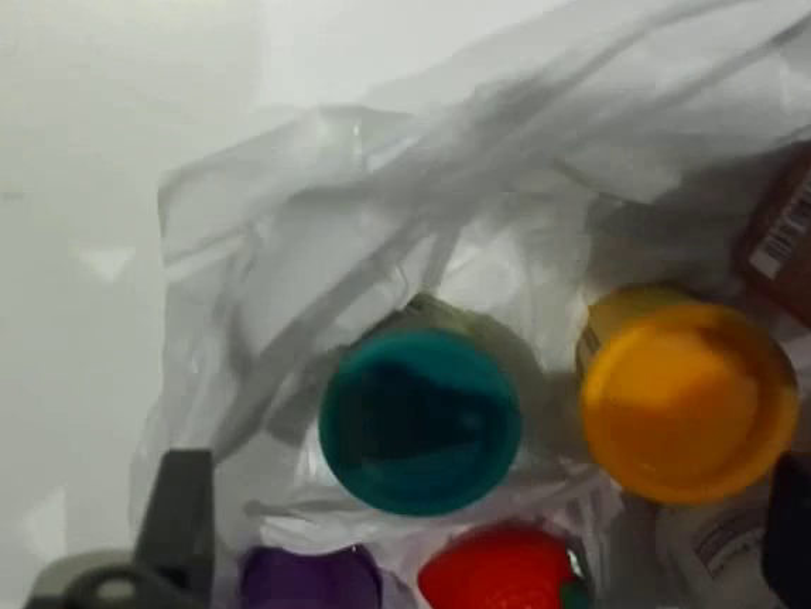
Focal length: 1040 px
viewer distance to the red strawberry at (x=506, y=602):
28.9 cm.
camera depth of the teal-lidded tub at (x=418, y=426):
26.1 cm.
the yellow-lidded tub at (x=691, y=403) grip opening:
5.1 cm.
d(the red strawberry at (x=506, y=602), the yellow-lidded tub at (x=691, y=403)):
7.9 cm.
the teal-lidded tub at (x=418, y=426) span across:
5.1 cm.
